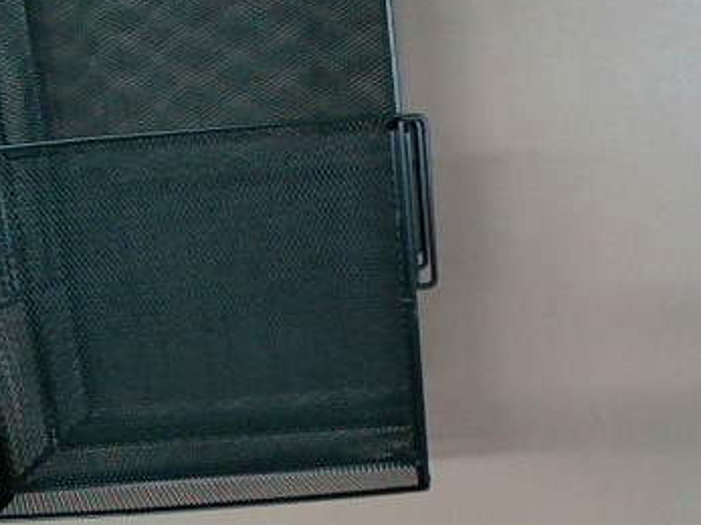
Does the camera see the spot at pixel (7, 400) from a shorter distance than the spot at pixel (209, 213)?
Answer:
yes
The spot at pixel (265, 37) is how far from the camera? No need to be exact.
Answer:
around 52 cm
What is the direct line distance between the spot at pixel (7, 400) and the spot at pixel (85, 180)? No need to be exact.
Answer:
around 16 cm
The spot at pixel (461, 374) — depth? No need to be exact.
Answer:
around 55 cm
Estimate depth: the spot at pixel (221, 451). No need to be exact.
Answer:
around 48 cm
